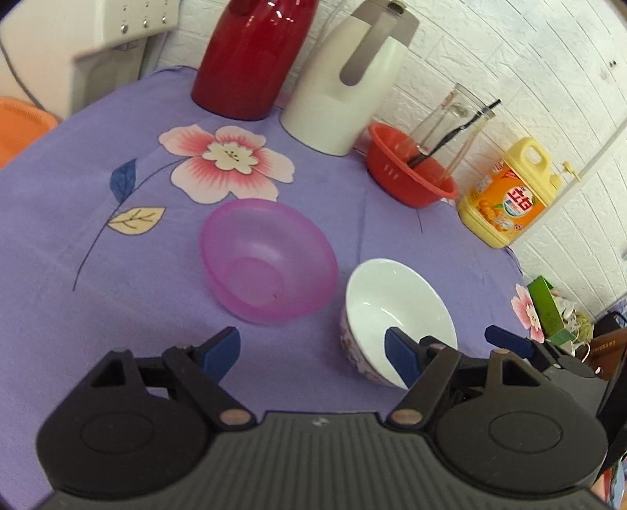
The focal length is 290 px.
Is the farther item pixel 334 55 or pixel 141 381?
pixel 334 55

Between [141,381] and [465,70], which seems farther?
[465,70]

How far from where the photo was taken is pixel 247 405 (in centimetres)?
16.7

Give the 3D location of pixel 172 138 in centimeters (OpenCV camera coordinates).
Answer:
(-17.0, -13.8, 27.5)

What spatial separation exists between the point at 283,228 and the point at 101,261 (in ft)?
0.487

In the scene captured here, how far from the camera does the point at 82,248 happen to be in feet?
0.525

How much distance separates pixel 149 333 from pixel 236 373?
6.4 centimetres

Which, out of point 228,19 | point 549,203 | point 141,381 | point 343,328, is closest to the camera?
point 141,381

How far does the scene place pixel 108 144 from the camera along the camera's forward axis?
22.4 cm

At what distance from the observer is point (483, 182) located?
0.512 meters

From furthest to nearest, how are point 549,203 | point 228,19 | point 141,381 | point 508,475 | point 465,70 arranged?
point 549,203 → point 465,70 → point 228,19 → point 141,381 → point 508,475

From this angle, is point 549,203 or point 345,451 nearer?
point 345,451

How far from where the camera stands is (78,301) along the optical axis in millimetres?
141

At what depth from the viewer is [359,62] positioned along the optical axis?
0.287 meters

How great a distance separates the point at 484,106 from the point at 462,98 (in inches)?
1.35

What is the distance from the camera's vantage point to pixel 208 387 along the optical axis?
0.228 feet

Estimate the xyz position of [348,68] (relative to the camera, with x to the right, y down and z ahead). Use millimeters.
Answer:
(29, -233, 297)

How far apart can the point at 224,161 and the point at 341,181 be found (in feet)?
0.538

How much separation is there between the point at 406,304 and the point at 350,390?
9.3cm

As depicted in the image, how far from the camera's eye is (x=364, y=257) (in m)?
0.313

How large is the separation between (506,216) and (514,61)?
322 millimetres

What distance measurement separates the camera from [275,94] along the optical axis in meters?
0.389

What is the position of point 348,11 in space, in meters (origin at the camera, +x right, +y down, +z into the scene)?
(0.043, -0.431, 0.366)
